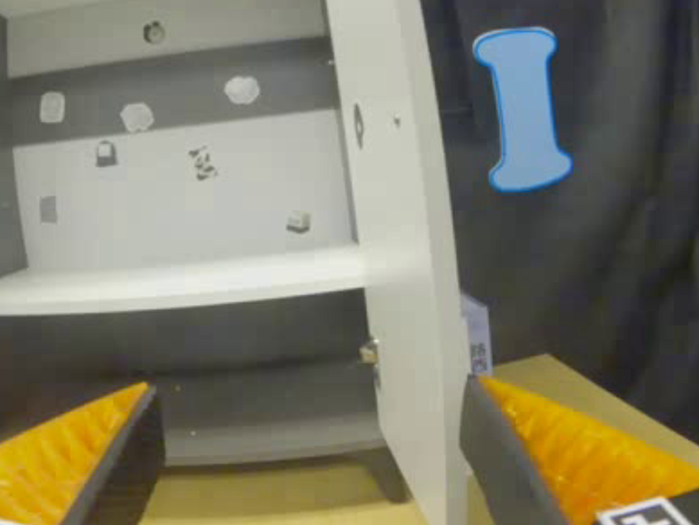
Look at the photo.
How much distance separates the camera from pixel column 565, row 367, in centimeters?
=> From where the picture was taken, pixel column 565, row 367 is about 105.1 cm away.
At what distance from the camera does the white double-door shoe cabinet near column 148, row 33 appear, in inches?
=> The white double-door shoe cabinet near column 148, row 33 is at a depth of 29.5 in.
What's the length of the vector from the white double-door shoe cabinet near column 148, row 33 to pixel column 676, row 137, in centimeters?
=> The 3D distance between the white double-door shoe cabinet near column 148, row 33 and pixel column 676, row 137 comes to 94.8 cm.
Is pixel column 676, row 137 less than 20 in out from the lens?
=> Nope
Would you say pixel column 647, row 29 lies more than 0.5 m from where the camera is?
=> Yep
